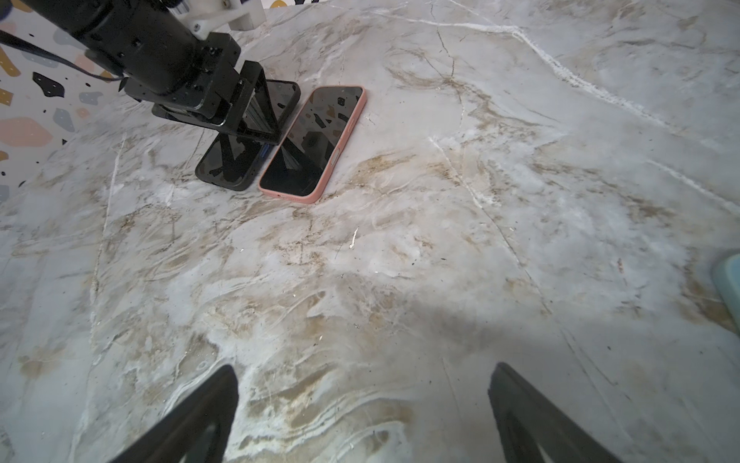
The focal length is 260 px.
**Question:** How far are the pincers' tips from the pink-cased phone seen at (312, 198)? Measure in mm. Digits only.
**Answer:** 175

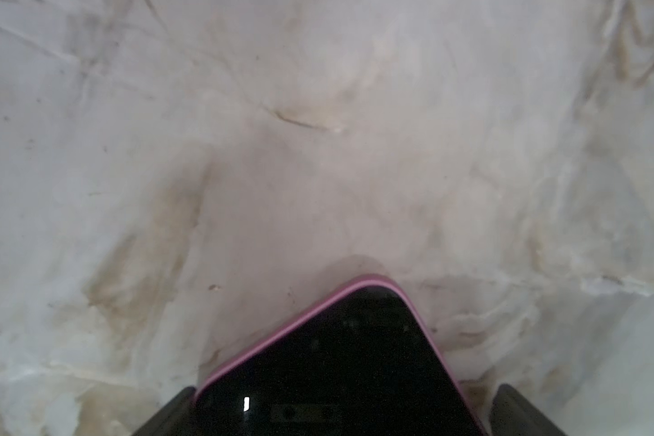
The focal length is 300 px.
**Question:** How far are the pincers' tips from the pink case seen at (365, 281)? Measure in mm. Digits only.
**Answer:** 37

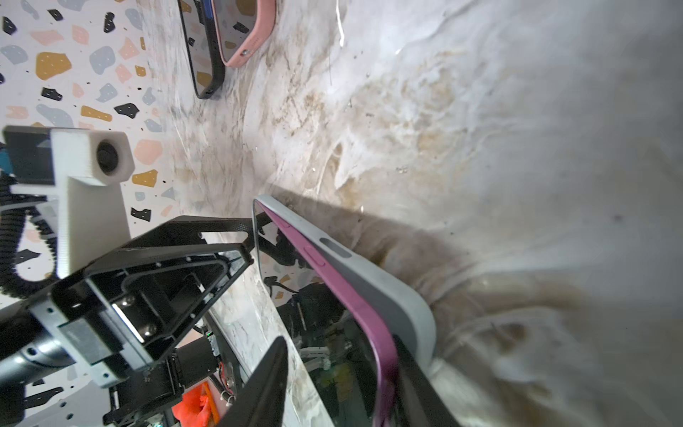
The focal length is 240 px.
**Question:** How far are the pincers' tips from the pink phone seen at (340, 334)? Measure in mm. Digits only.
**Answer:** 5

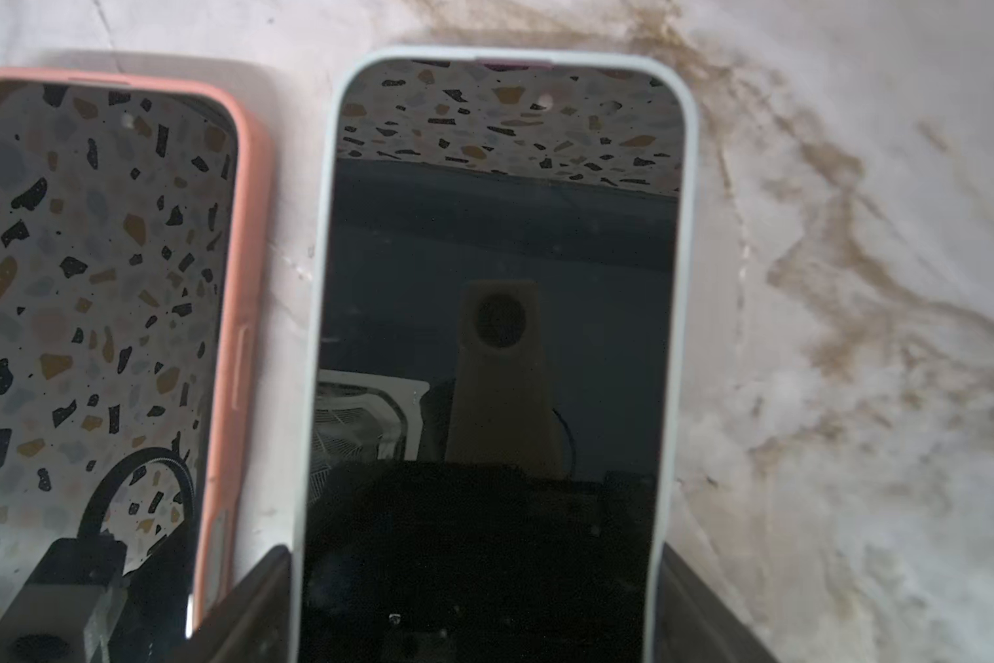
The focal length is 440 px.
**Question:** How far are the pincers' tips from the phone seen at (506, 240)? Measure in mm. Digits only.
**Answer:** 67

